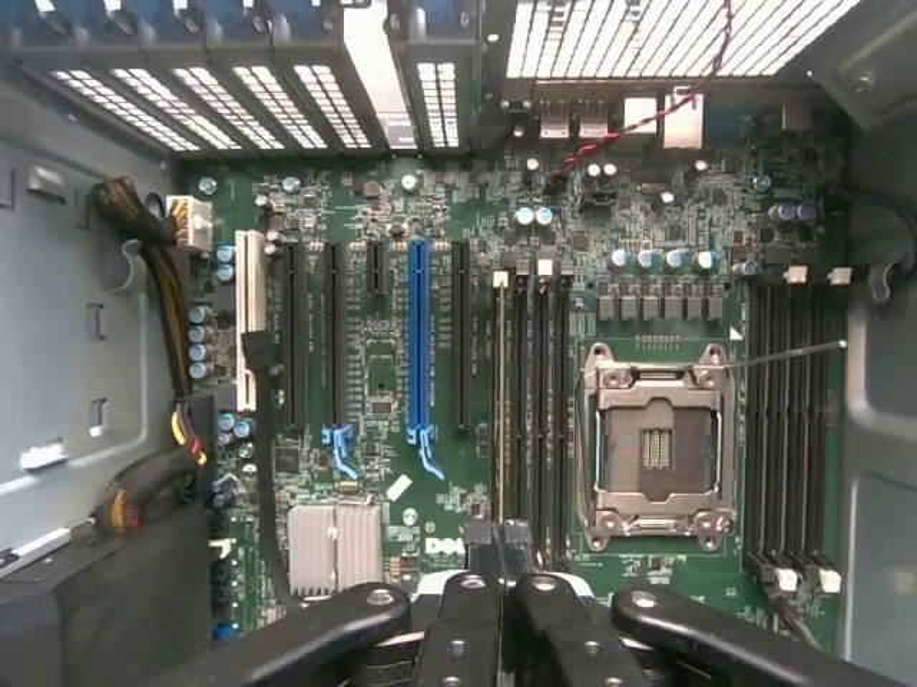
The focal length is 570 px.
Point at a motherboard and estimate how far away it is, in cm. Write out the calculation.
Position in the image: (510, 337)
Opposite edges: (196, 363), (842, 380)
Size in the image = sqrt((842 - 196)^2 + (380 - 363)^2) = 646 px
Physical size ≈ 31.8 cm
Distance from the camera = focal length * physical size / size in the image = 570 * 31.8 / 646 = 28.1 cm
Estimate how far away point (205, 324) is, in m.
0.279
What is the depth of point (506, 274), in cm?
25.7
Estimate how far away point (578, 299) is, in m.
0.277
